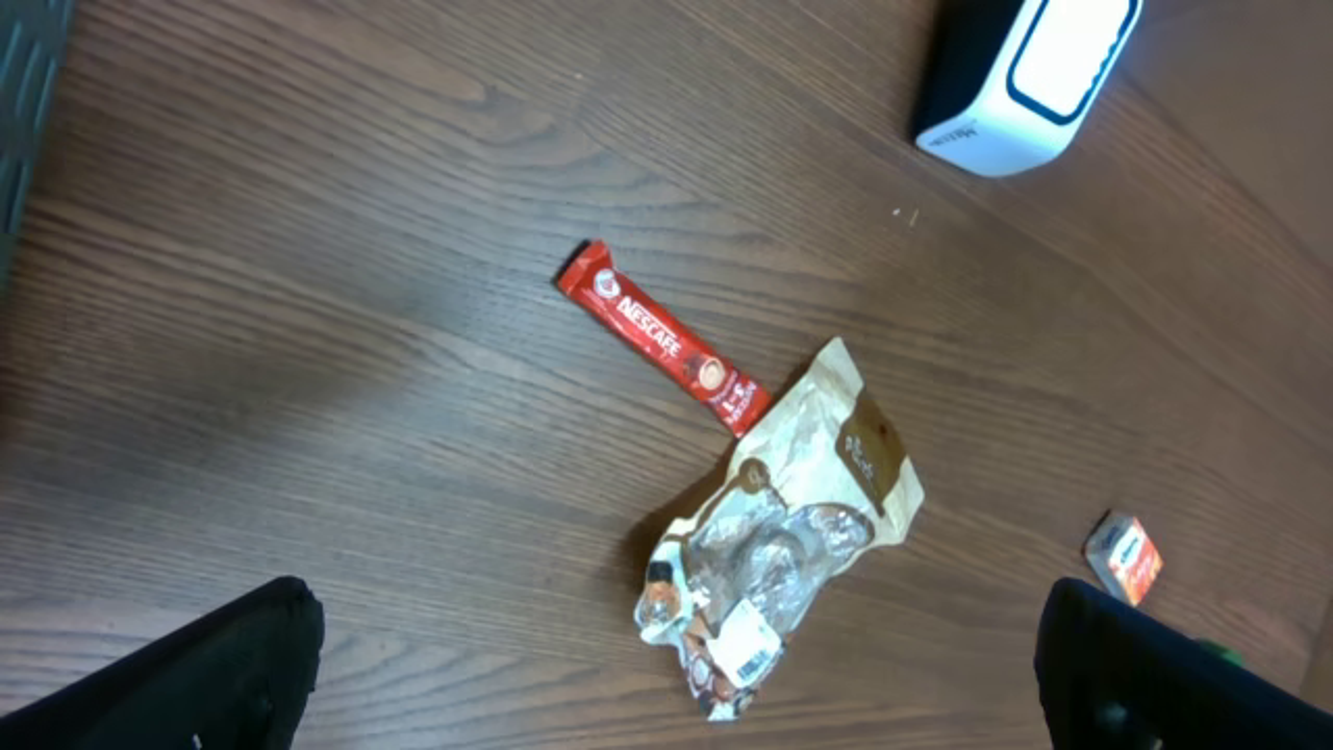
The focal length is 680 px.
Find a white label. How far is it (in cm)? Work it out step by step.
Pixel: (746, 644)
Opposite edges: (721, 668), (767, 623)
Size in pixels = sqrt((767 - 721)^2 + (668 - 623)^2) = 64 px
Real size: about 3.9 cm
Depth = focal length * real size / size in pixels = 680 * 3.9 / 64 = 41.4 cm
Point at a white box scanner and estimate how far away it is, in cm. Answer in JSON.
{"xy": [1025, 51], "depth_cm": 39.6}
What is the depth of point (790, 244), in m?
0.428
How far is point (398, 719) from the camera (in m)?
0.360
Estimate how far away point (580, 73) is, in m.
0.356
